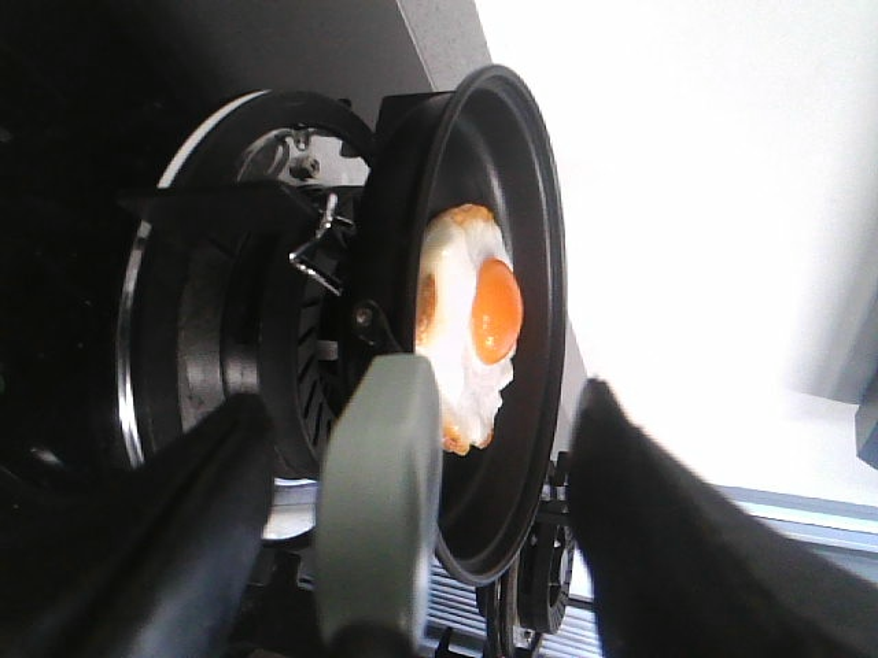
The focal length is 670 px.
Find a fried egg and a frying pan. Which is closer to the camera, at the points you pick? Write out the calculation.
Fried egg: at (468, 328), depth: about 23.6 cm
Frying pan: at (527, 233), depth: about 29.0 cm
Comparison: 23.6 < 29.0
Closer to the camera: fried egg
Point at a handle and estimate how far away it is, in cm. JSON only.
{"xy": [376, 507], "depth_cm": 8.6}
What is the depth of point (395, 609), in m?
0.085
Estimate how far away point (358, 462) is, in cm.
9.0
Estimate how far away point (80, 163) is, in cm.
17.7
